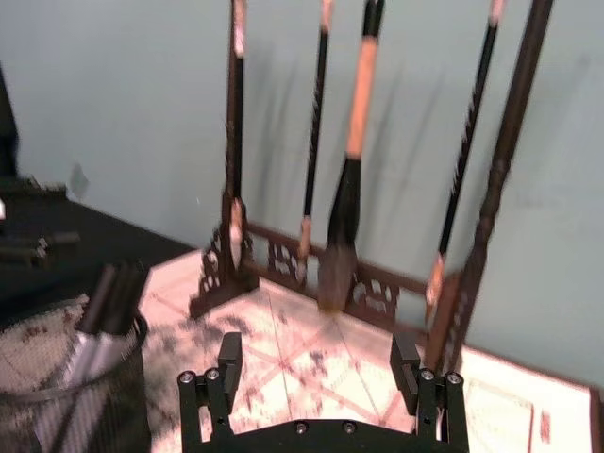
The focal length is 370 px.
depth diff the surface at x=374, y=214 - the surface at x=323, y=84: 5.1in
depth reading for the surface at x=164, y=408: 11.3in
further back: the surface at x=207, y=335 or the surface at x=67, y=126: the surface at x=67, y=126
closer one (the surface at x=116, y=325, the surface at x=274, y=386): the surface at x=116, y=325
